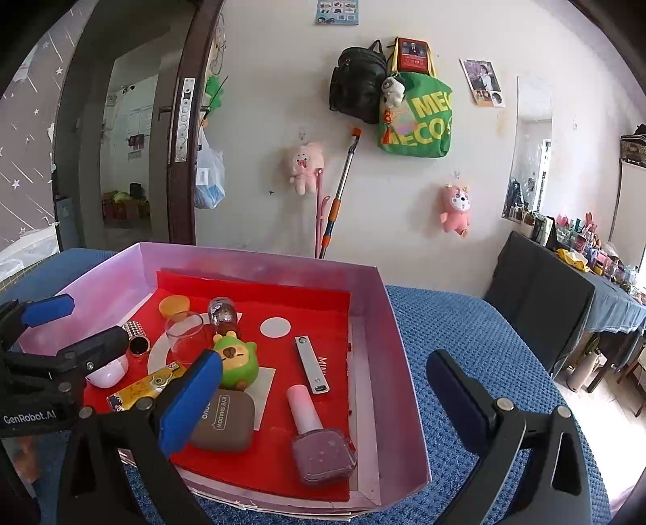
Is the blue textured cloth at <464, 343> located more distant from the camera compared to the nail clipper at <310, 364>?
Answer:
yes
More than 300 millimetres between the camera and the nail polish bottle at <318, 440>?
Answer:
no
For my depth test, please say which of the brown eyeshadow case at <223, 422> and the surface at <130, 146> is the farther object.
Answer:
the surface at <130, 146>
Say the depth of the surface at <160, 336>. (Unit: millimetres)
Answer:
roughly 215 millimetres
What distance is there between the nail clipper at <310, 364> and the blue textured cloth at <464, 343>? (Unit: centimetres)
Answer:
roughly 19.3 centimetres
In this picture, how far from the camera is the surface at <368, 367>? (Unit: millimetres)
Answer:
roughly 215 millimetres
